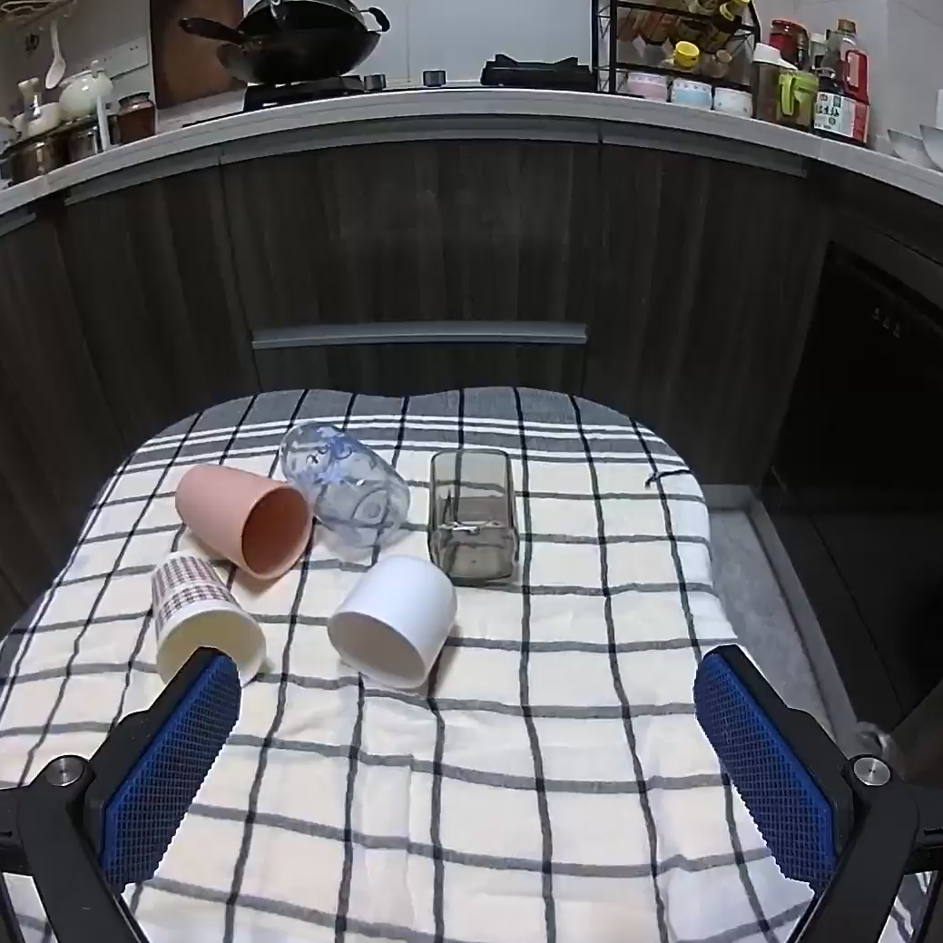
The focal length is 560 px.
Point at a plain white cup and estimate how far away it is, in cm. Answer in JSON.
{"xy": [394, 617], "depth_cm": 30.4}
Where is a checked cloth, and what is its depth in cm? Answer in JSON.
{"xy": [458, 777], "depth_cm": 28.8}
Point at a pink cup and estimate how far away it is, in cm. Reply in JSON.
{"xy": [241, 519], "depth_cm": 36.7}
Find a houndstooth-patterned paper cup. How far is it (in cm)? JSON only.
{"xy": [200, 610], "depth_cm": 29.7}
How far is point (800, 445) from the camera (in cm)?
87.9
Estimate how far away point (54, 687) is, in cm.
31.3
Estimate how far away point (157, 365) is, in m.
0.948
